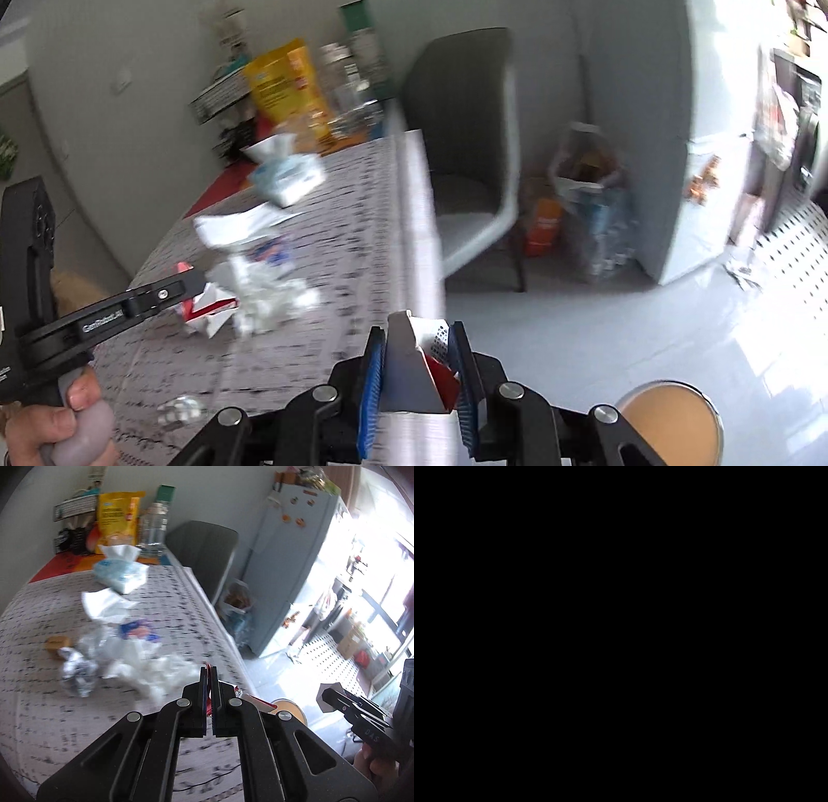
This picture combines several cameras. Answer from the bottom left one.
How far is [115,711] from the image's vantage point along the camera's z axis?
0.535ft

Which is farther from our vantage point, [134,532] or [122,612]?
[134,532]

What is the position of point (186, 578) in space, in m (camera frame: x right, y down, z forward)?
(-0.062, -0.167, 0.478)

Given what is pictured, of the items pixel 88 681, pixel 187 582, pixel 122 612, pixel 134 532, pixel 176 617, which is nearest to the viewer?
pixel 88 681

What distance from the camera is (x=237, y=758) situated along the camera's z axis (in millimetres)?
154

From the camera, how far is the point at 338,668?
1520mm

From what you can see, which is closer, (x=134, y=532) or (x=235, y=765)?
(x=235, y=765)

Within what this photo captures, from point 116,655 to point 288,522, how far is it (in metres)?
1.172

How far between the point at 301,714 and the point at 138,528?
3.448 ft

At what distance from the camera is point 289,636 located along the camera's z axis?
1.331 metres

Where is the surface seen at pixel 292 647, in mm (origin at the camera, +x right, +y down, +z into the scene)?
(933, 171, 1548)

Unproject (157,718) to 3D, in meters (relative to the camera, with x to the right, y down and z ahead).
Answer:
(-0.023, 0.041, 0.064)

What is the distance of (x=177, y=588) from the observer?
16.25 inches

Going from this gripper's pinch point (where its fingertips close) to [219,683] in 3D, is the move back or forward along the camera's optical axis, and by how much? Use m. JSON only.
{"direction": "back", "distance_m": 0.031}

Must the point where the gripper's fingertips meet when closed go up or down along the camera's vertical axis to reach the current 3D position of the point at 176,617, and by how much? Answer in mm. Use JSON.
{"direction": "up", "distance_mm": 66}

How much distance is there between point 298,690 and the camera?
115.4 centimetres

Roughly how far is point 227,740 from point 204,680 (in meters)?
0.135

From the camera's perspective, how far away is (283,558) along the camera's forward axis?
904 millimetres

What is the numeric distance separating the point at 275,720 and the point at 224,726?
0.085 ft

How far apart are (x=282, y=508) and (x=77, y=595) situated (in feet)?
4.069

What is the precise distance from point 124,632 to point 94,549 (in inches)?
21.87

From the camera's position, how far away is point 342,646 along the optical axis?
1.793 meters

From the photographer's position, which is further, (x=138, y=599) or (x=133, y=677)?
(x=138, y=599)

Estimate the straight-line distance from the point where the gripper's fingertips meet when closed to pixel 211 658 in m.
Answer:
0.142

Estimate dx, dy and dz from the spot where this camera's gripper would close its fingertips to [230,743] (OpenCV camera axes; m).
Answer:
(0.032, 0.112, 0.040)

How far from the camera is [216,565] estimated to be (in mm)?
743

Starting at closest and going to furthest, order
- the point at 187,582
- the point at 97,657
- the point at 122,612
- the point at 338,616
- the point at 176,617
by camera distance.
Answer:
1. the point at 97,657
2. the point at 122,612
3. the point at 176,617
4. the point at 187,582
5. the point at 338,616
